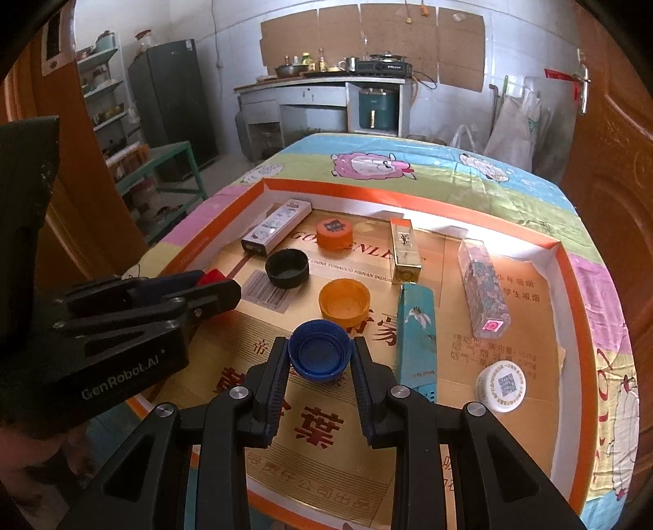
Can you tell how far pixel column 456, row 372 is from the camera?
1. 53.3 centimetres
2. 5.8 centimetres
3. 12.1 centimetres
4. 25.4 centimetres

3

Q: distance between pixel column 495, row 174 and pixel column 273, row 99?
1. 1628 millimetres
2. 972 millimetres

1

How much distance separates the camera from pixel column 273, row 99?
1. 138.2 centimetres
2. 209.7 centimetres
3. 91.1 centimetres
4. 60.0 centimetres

1

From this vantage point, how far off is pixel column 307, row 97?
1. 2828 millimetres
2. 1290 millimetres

2

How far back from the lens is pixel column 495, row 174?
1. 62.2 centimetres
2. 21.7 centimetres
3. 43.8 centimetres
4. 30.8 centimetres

4

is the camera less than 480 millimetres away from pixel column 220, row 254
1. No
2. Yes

2

